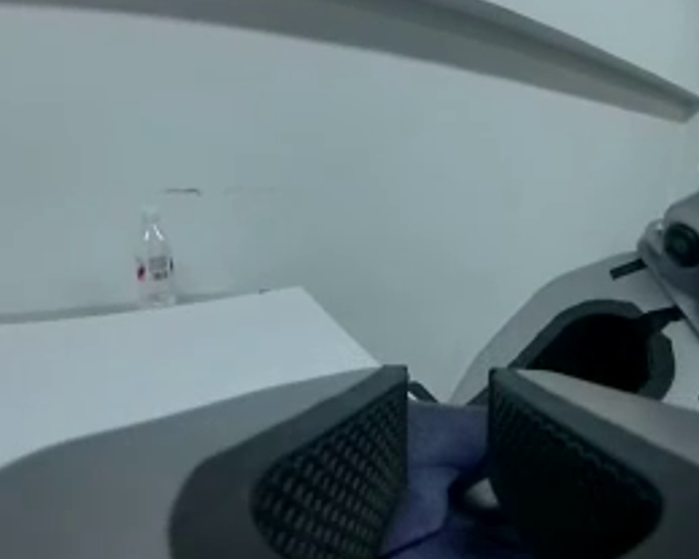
[INFO] depth diff the point at (584, 128) - the point at (120, 49): 62.0 centimeters
[INFO] depth gap the point at (468, 325) vs the point at (233, 230): 44.8 centimeters
[INFO] depth difference (the point at (433, 168) farther than the point at (344, 98)): 17.3 centimeters
[INFO] camera depth of the point at (622, 147): 144.1 centimeters
